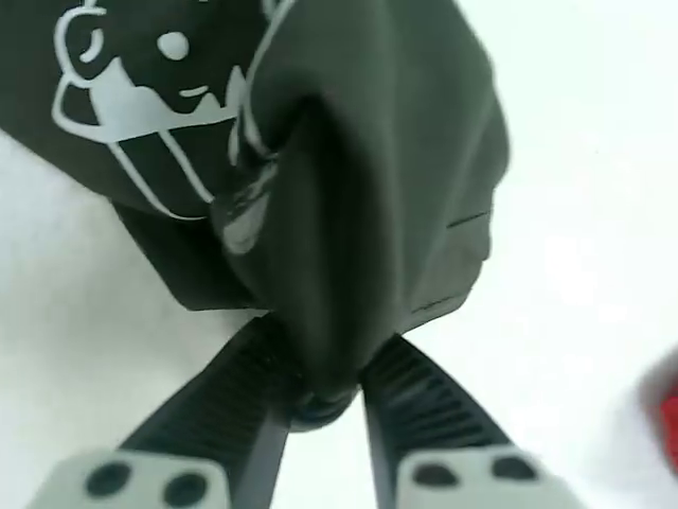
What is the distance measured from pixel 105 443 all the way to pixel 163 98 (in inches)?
6.32

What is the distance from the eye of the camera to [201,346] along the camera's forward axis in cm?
21.4

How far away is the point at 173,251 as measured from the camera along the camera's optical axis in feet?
0.59

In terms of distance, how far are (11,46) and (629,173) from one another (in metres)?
0.24

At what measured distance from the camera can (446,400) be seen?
95 mm

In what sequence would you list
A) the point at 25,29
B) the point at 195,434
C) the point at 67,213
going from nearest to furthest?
the point at 195,434
the point at 25,29
the point at 67,213

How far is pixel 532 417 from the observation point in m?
0.22

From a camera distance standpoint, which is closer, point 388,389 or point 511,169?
point 388,389

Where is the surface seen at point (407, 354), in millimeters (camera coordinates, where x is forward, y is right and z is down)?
(111, 13, 23)

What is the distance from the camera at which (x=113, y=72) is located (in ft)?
0.56

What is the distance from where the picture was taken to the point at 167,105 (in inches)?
6.77

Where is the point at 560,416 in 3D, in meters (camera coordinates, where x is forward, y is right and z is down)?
(0.222, 0.098, 0.075)

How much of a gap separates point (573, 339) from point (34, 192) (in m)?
0.24

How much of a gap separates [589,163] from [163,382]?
0.21 meters

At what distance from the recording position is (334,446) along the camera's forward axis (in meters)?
0.23

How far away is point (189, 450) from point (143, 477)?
1.1 centimetres

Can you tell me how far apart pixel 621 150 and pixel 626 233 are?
0.04 m

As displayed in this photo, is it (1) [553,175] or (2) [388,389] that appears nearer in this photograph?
(2) [388,389]

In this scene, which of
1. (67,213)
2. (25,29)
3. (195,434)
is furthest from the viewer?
(67,213)

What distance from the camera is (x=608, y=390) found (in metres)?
0.22

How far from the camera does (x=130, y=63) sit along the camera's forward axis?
0.17m

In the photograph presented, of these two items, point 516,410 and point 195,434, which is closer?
point 195,434

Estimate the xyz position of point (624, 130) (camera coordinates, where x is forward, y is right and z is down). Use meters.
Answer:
(0.195, 0.111, -0.050)
